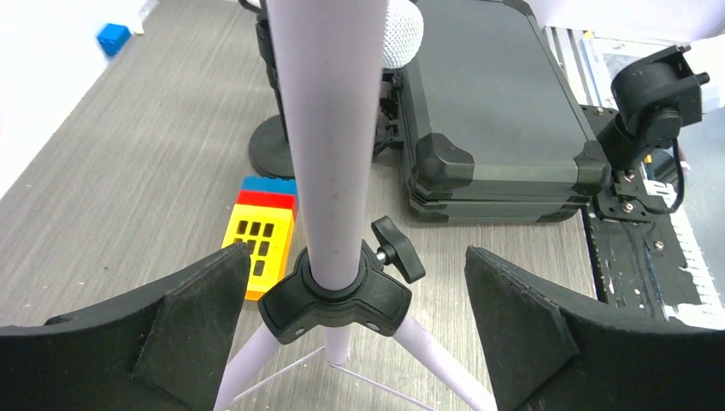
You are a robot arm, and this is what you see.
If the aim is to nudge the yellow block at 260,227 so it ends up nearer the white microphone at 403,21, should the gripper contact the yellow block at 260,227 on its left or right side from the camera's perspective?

left

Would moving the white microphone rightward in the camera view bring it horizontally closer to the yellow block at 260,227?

no

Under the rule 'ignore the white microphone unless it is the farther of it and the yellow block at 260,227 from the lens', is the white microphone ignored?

yes

